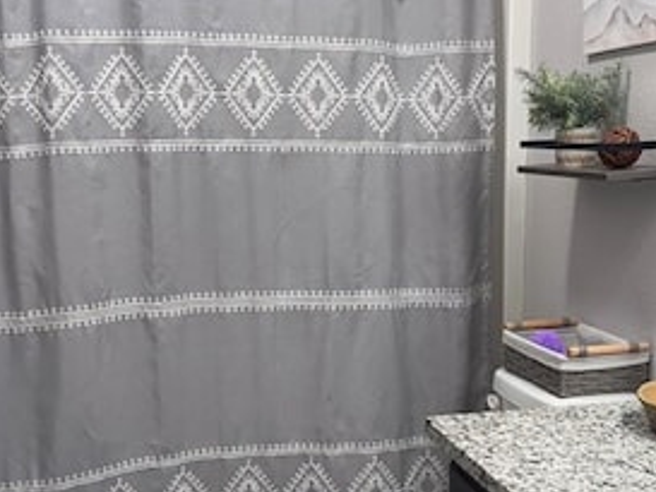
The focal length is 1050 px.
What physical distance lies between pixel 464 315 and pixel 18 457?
3.60ft

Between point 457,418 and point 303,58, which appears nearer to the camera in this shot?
point 457,418

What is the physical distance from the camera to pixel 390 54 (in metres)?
2.48

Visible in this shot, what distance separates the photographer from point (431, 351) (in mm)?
2549

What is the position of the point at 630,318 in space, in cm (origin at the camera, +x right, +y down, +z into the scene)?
(61, 14, 206)

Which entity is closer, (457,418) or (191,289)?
(457,418)

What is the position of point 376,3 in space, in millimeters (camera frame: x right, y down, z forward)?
(113, -557, 2462)

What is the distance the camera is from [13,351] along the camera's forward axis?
7.63 ft

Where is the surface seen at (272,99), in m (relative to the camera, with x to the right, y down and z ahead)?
(-0.12, -0.33, 2.42)

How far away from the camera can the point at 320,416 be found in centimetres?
253

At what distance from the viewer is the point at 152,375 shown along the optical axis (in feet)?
7.96

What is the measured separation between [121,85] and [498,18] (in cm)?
90

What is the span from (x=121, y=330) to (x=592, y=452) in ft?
4.12

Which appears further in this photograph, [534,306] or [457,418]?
[534,306]

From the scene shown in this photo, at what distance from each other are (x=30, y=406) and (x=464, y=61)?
4.20 feet

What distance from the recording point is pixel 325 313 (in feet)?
8.18

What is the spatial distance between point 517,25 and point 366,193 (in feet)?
1.77

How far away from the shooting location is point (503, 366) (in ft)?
7.99

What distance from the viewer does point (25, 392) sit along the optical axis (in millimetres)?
2347

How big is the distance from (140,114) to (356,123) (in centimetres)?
49

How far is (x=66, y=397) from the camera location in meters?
2.36
